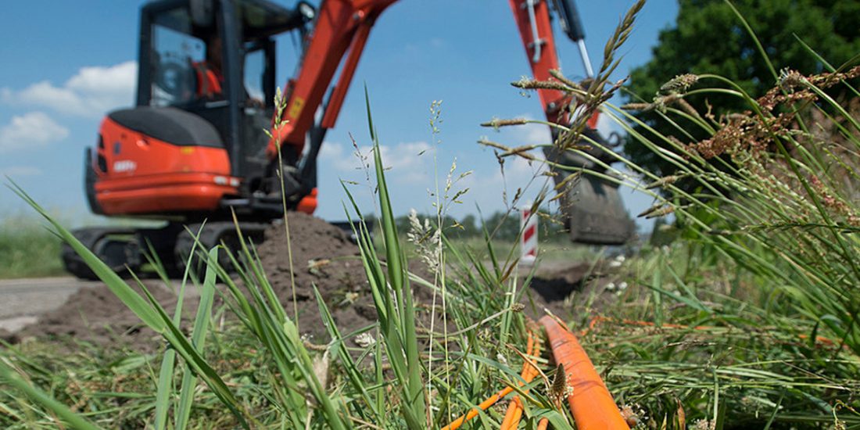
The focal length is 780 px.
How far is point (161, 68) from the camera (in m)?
6.56
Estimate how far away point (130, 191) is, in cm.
631.3
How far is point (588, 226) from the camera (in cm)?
425.1
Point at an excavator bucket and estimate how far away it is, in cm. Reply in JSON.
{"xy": [592, 201], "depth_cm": 441.0}
